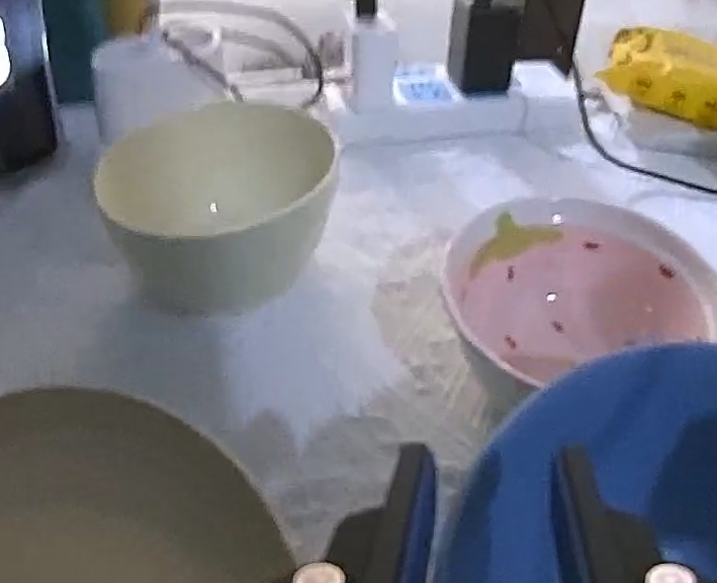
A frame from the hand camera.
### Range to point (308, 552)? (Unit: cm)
Approximately 21.0 centimeters

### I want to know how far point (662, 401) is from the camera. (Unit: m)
Approximately 0.172 meters

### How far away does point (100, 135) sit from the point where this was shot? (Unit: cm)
Approximately 39.8 centimeters

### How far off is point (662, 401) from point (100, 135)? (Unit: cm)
Approximately 38.4 centimeters

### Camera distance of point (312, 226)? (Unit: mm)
Approximately 276 millimeters

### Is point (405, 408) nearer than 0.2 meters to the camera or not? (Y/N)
N

